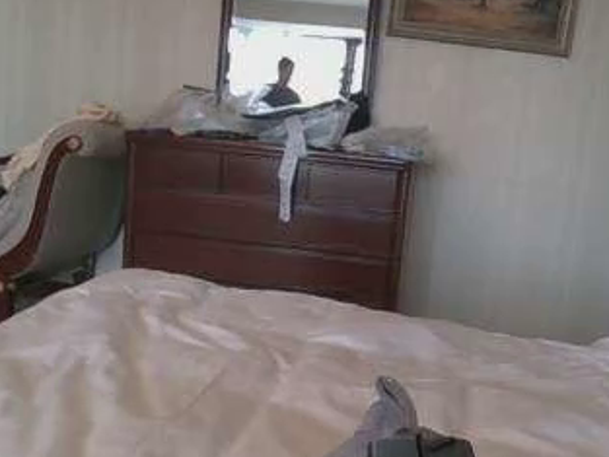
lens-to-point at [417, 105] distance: 347 cm
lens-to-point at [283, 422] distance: 98 cm
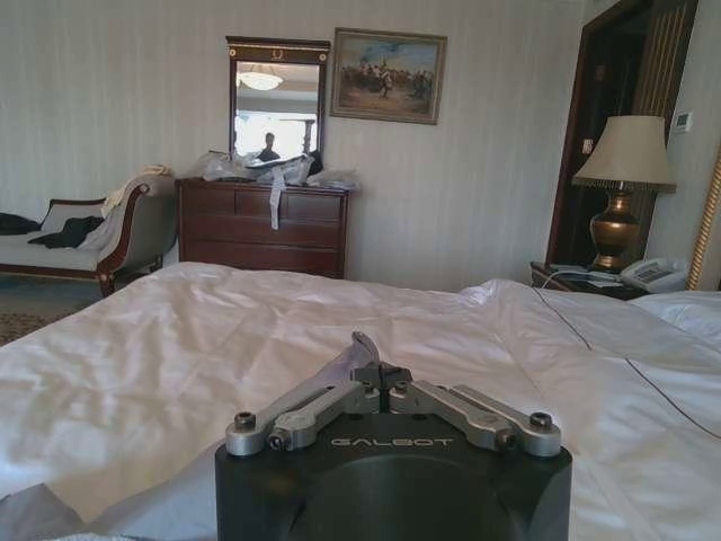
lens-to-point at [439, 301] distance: 147 cm
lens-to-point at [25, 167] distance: 349 cm
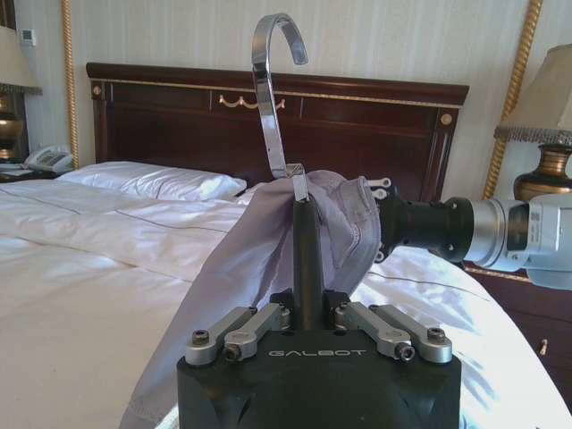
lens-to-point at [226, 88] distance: 177 cm
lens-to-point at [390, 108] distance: 159 cm
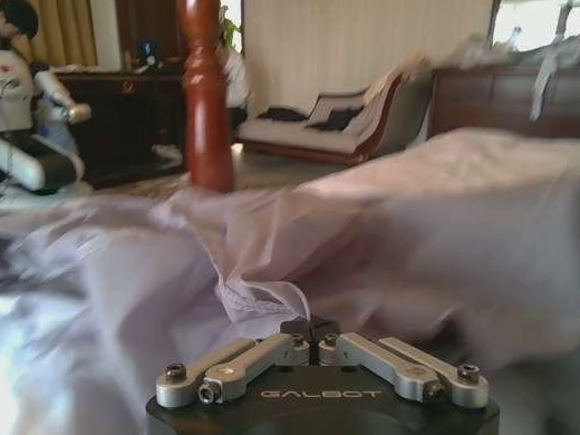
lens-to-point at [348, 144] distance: 329 cm
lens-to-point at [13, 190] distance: 222 cm
